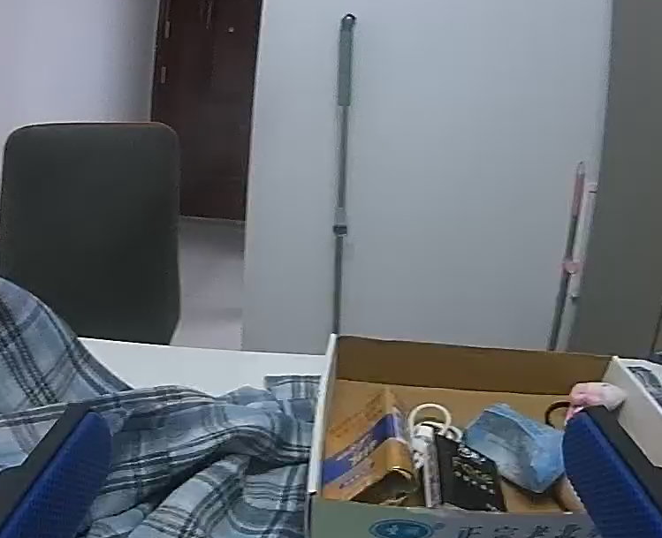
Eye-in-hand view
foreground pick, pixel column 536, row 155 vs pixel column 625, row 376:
Pixel column 625, row 376.
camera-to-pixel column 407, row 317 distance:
151.9 centimeters.
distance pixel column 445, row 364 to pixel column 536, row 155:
113.5 centimeters.
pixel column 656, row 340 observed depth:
102.0 centimeters.
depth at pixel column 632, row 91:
115.9 centimeters.
